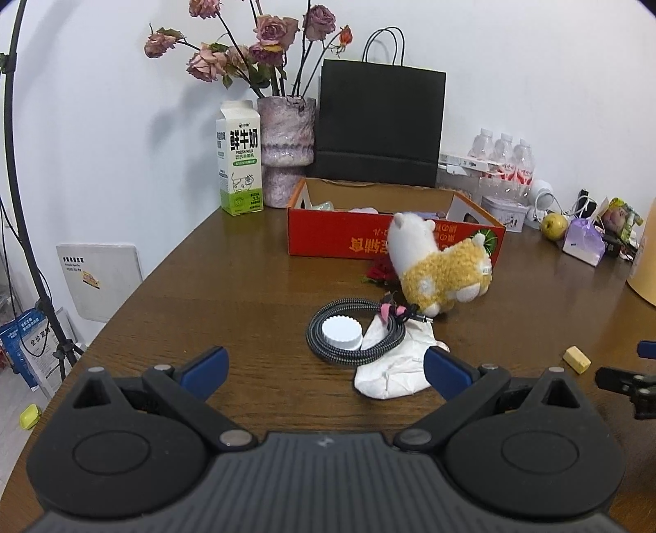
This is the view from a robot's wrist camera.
I need to know: is the spot at pixel [236, 81] nearer the camera than the spot at pixel [126, 318] is?
(A) Yes
(B) No

B

Which is more close to camera, the spot at pixel [553, 305] or the spot at pixel [523, 113]?
(A) the spot at pixel [553, 305]
(B) the spot at pixel [523, 113]

A

Could you tell me how far apart the spot at pixel [126, 318] and the spot at pixel [523, 113] really are?
(A) 285 millimetres
(B) 157 millimetres
(C) 516 millimetres
(D) 933 millimetres

D

What's the camera's distance to the spot at pixel [294, 372]?
(A) 245 millimetres
(B) 825 millimetres
(C) 550 millimetres
(D) 367 millimetres

A

Is the spot at pixel [333, 17] in excess of 280 millimetres from the lens?
(A) No
(B) Yes

B

Range to the spot at pixel [361, 263]?
(A) 228 millimetres
(B) 426 millimetres
(C) 122 millimetres

B

Distance between the spot at pixel [553, 305] and the spot at pixel [361, 263] please
(A) 700 millimetres
(B) 292 millimetres
(C) 452 millimetres
(D) 188 millimetres

B

